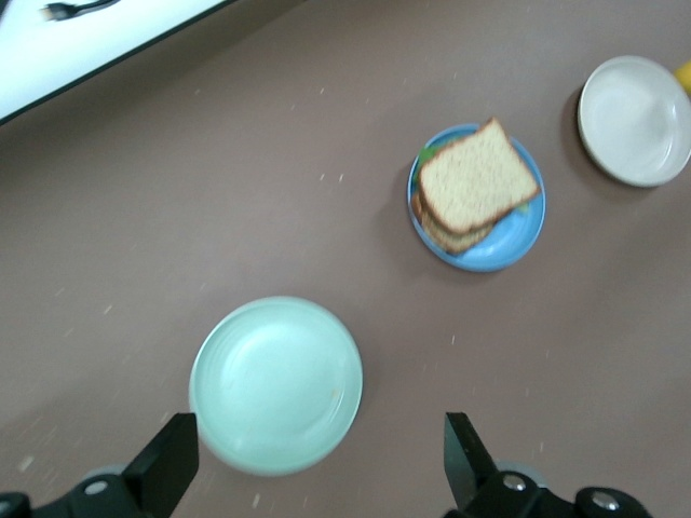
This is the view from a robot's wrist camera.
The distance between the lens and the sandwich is 52.8cm.
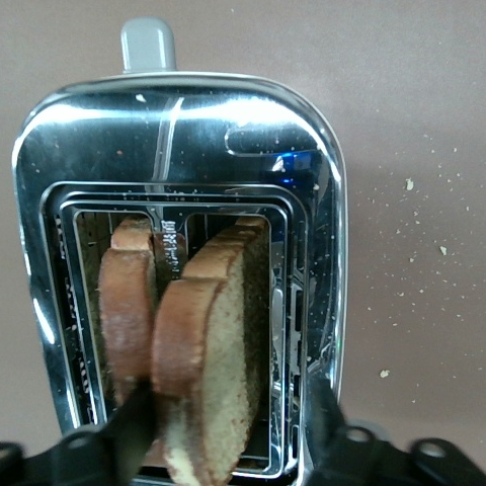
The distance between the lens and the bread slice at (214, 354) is 13.7cm.
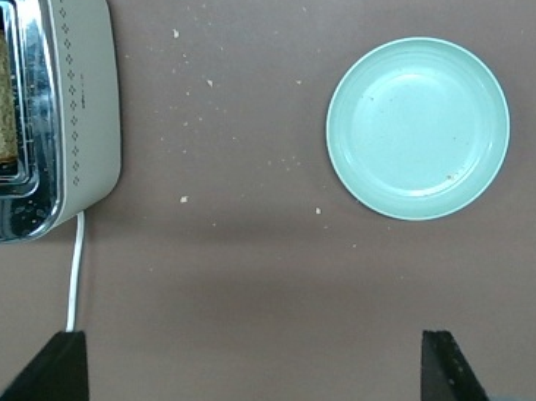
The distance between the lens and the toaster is 51.8cm.
